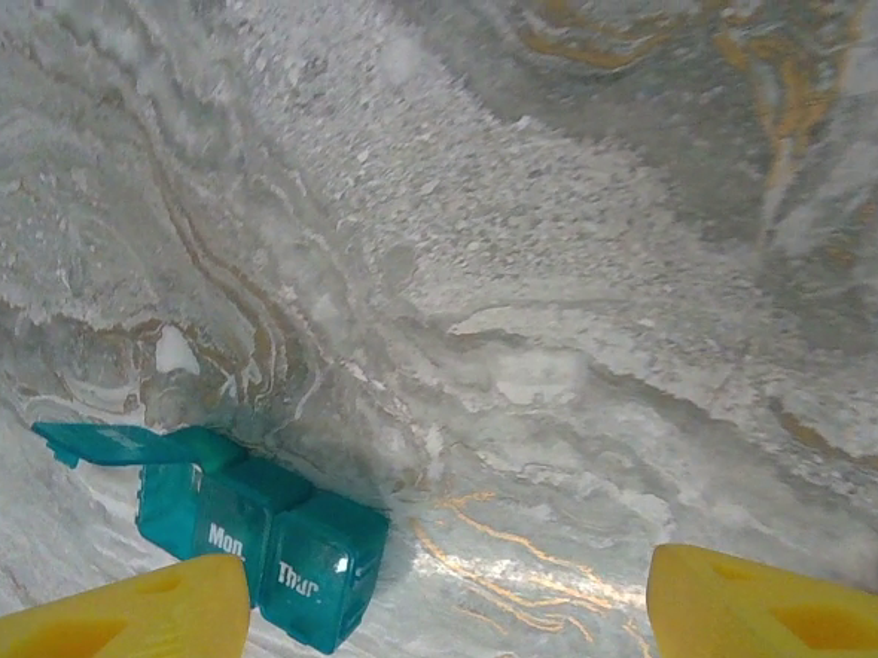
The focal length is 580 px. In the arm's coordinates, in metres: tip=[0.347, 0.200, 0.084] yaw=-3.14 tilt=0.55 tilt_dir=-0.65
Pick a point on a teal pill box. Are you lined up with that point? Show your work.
Teal pill box: at (267, 544)
Going straight down, the gripper lands at: (558, 460)
Offset right in the picture: about -0.081 m
Offset up in the picture: about -0.029 m
Picture right, in the arm's axes = (cos(yaw), sin(yaw)) = (cos(-3.14), sin(-3.14)) = (-1.000, -0.002)
Picture up, in the arm's axes = (-sin(yaw), cos(yaw)) = (0.002, -1.000)
Move = offset right * picture right + offset up * picture up = -0.081 * (-1.000, -0.002) + (-0.029) * (0.002, -1.000) = (0.081, 0.029) m
Goal = tip + move = (0.347, 0.200) + (0.081, 0.029) = (0.428, 0.229) m
Distance to move = sqrt(0.081^2 + 0.029^2) = 0.086 m
Lined up (within 0.02 m)? 0.086 >= 0.02, so no
